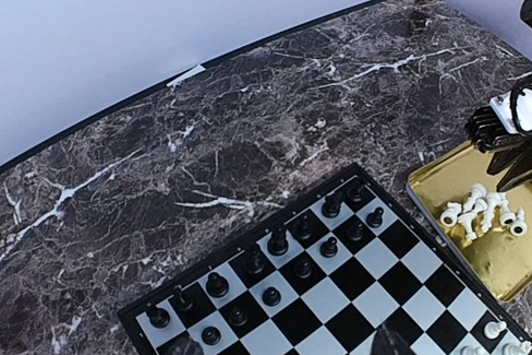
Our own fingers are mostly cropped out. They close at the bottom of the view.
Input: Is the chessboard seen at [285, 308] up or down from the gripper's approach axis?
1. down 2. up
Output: 1.
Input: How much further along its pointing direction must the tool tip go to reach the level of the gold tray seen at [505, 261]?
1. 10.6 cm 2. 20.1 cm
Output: 2.
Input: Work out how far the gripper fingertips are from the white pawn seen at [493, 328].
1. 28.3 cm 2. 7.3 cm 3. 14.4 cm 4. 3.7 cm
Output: 1.
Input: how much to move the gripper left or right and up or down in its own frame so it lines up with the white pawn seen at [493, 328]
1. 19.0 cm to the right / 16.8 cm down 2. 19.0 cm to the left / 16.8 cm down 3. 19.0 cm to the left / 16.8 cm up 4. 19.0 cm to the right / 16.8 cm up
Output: 1.
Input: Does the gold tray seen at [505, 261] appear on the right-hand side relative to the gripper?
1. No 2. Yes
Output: 2.
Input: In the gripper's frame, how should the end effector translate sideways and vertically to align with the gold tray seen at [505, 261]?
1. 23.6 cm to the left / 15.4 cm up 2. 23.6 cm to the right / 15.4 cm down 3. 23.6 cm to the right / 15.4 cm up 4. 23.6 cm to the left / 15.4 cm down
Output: 2.
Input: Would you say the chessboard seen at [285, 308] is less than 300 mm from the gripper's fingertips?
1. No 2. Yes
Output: 2.
